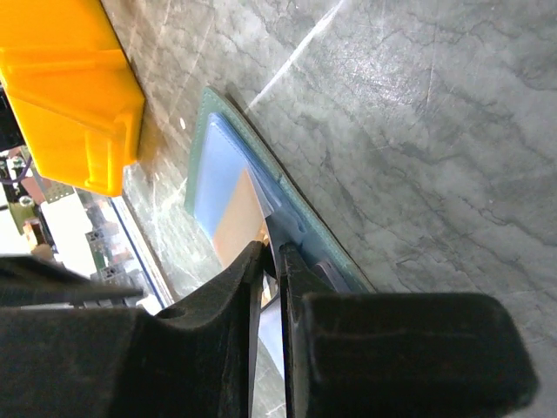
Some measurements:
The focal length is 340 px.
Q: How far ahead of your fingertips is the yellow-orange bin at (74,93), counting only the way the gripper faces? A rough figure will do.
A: Around 11 centimeters forward.
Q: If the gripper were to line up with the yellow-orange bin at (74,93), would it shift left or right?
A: Easy: left.
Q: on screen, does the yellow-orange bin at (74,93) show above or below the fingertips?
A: In the photo, the yellow-orange bin at (74,93) is above the fingertips.
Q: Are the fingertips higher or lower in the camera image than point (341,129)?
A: The fingertips are lower in the camera image.
